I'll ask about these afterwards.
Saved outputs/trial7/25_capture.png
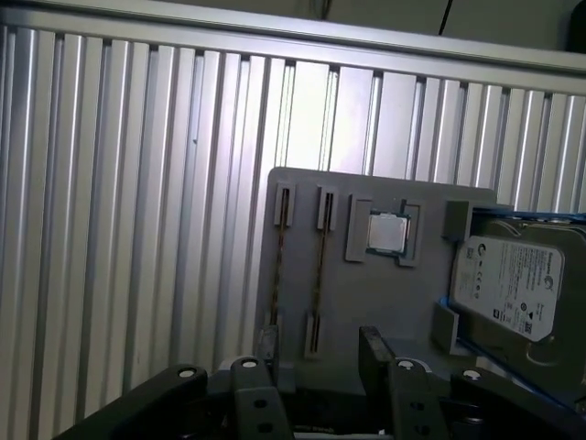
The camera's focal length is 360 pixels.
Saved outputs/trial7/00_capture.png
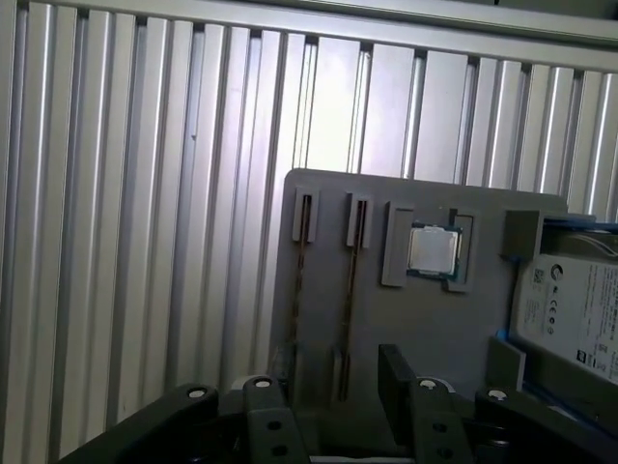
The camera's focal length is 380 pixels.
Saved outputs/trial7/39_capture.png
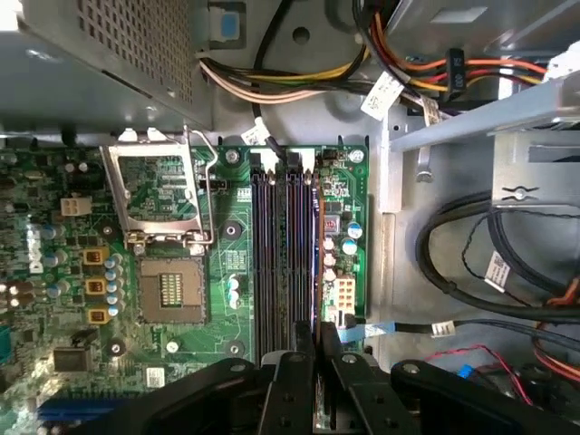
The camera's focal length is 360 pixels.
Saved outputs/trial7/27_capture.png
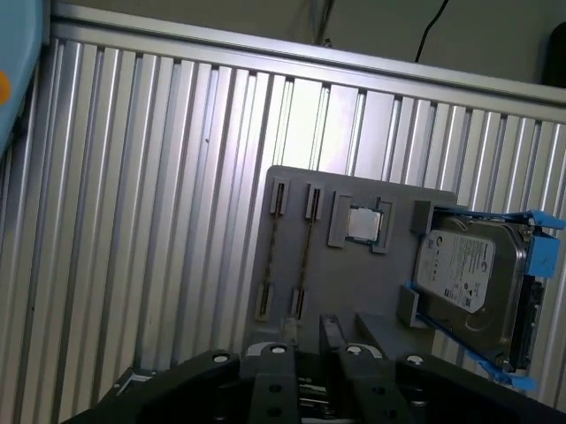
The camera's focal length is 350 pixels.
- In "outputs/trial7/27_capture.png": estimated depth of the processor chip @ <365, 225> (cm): 36.1
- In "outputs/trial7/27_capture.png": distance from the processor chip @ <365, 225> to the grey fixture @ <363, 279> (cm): 5.9
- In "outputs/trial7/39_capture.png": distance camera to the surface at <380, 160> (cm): 21.6
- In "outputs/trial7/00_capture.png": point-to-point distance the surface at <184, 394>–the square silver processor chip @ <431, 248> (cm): 20.3
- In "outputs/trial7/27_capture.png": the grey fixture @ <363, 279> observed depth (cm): 37.3
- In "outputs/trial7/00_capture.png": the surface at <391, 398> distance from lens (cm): 12.4
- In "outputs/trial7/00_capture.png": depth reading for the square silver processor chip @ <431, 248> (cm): 26.3
